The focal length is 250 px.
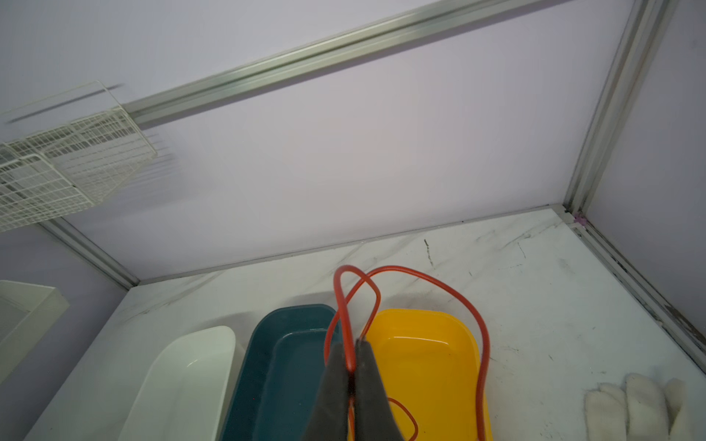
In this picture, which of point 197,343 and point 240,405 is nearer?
point 240,405

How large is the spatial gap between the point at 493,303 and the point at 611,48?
418 mm

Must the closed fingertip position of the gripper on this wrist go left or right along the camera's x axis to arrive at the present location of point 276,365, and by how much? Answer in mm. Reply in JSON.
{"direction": "left", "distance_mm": 128}

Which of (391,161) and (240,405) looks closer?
(240,405)

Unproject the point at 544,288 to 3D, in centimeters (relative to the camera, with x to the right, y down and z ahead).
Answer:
(33.5, 12.1, 42.2)

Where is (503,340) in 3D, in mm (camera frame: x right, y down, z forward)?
(241, 186, 384)

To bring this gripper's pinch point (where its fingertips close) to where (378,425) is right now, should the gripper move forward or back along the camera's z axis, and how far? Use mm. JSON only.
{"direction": "back", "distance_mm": 36}

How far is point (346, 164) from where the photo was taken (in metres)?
0.509

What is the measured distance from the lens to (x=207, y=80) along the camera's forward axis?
390 mm

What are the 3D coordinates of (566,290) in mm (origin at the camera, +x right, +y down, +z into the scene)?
(363, 121, 411)

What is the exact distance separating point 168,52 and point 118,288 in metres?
0.677

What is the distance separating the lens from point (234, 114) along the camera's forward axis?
448mm

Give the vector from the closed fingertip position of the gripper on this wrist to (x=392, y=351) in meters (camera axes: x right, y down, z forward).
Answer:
(0.074, 0.163, 0.315)

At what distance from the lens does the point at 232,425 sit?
349 millimetres

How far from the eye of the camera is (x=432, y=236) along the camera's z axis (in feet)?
1.853

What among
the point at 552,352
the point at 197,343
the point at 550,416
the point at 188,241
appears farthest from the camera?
the point at 188,241

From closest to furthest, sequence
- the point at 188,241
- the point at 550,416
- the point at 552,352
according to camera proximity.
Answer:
the point at 550,416
the point at 552,352
the point at 188,241

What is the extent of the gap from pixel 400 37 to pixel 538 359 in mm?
477

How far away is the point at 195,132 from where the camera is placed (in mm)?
468

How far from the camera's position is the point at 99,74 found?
40.5 centimetres

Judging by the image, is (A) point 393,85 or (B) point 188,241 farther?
(B) point 188,241

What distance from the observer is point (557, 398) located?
322 mm

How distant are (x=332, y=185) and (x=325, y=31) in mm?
261

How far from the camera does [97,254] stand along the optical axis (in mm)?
670

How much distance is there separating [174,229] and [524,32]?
0.806m

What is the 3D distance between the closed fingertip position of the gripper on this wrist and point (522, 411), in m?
0.375

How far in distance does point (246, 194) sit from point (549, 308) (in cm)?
60.6
